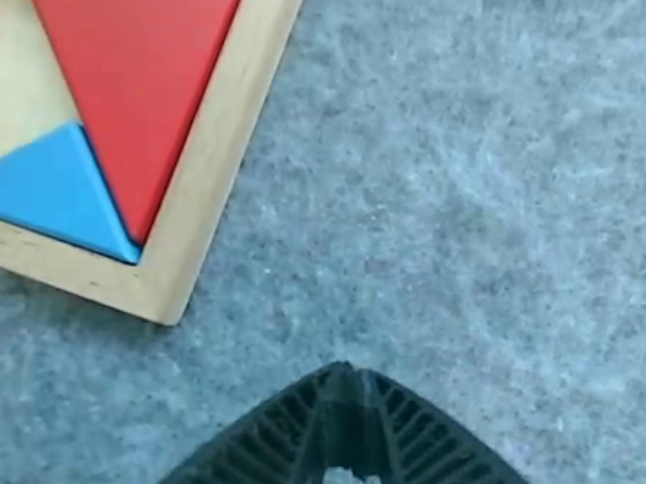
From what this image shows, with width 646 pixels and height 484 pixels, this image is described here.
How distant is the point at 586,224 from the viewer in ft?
0.435

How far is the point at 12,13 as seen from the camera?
0.161 meters

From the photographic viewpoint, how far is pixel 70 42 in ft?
0.486

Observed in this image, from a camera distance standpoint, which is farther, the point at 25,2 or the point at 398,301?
the point at 25,2

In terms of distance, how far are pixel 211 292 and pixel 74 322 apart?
0.100 ft

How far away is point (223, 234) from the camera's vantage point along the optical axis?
146mm

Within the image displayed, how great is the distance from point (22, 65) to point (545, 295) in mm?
128

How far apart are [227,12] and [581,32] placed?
3.03 inches

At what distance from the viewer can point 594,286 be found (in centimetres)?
13.0

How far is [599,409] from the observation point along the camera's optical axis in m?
0.126

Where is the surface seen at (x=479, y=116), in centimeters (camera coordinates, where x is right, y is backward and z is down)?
(3.4, -14.0, -2.8)

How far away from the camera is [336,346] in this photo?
0.137 metres

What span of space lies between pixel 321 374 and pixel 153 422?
0.042m

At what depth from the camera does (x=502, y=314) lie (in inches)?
5.22

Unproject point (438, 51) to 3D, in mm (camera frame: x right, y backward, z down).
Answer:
(26, -145, -42)

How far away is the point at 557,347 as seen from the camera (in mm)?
130

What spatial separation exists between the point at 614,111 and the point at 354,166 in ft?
0.188

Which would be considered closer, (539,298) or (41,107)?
(539,298)

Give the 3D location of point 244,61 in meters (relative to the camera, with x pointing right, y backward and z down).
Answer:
(-0.016, -0.142, -0.038)
